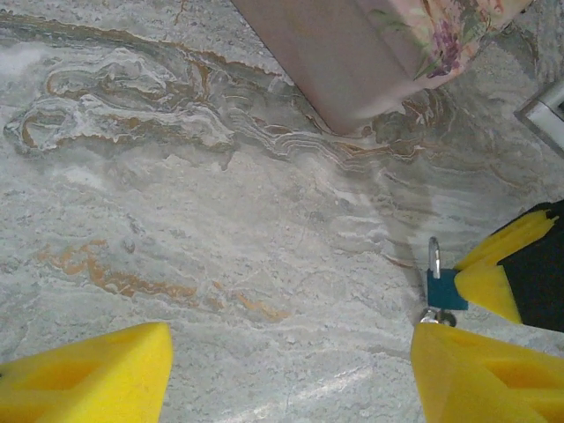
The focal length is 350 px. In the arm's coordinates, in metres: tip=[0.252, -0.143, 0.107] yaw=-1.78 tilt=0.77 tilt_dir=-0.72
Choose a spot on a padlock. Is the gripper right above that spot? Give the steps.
Padlock: pixel (444, 287)
Spot straight below the gripper: (207, 311)
Offset right in the picture ≈ 0.147 m
Offset up in the picture ≈ 0.011 m
Picture right, in the arm's axes = (cos(yaw), sin(yaw)) = (cos(-1.78), sin(-1.78)) = (-0.208, -0.978)
Picture up, in the arm's axes = (-sin(yaw), cos(yaw)) = (0.978, -0.208)
Move = offset right × picture right + offset up × picture up = 0.147 × (-0.208, -0.978) + 0.011 × (0.978, -0.208) = (-0.020, -0.146) m
New position = tip + move = (0.252, -0.143) + (-0.020, -0.146) = (0.232, -0.289) m
Length of the move = √((-0.020)² + (-0.146)²) = 0.147 m
Lined up (within 0.02 m)? 0.147 ≥ 0.02, so no
